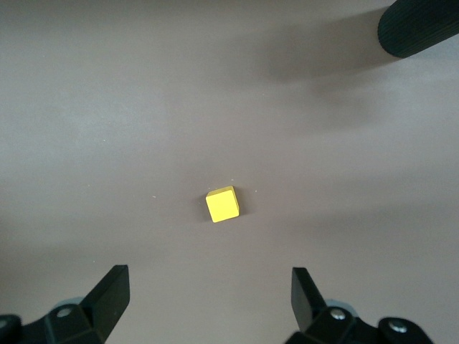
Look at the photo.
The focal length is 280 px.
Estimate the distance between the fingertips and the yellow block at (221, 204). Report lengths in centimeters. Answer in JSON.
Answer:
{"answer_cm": 32.4}
